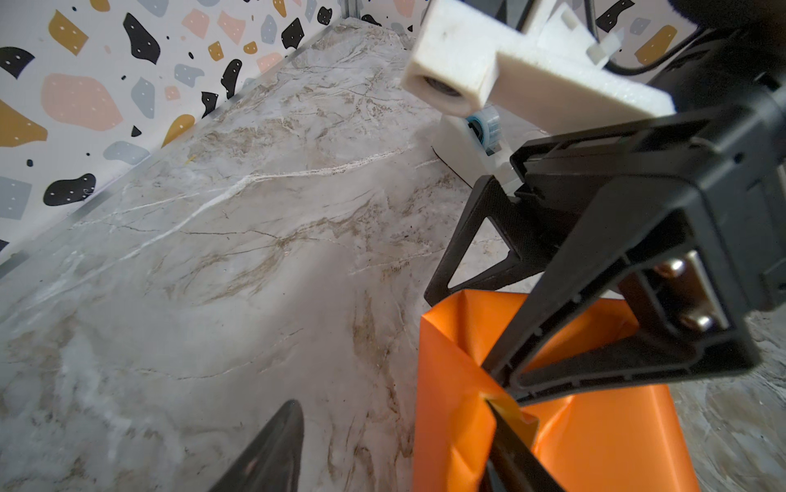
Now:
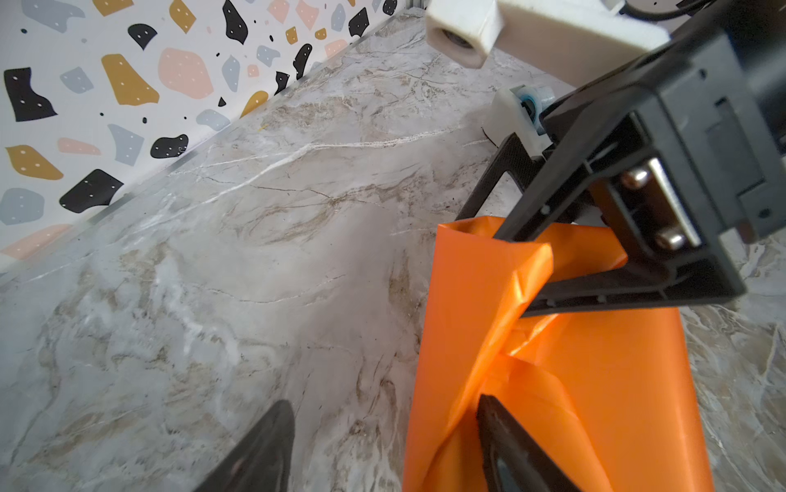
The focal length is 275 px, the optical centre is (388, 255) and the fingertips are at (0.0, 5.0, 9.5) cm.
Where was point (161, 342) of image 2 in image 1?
[76, 452]
